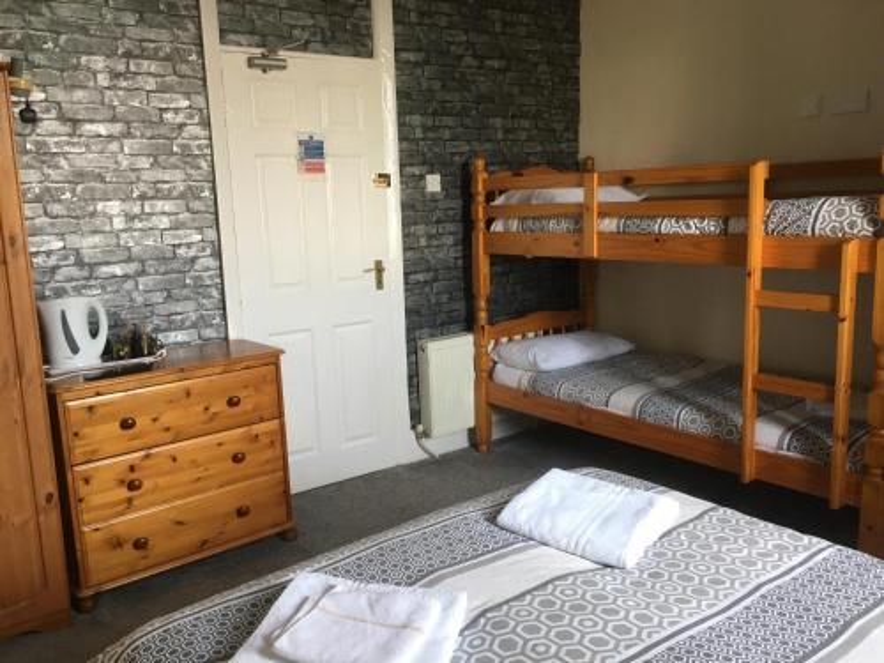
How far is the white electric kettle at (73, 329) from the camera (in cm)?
268.2
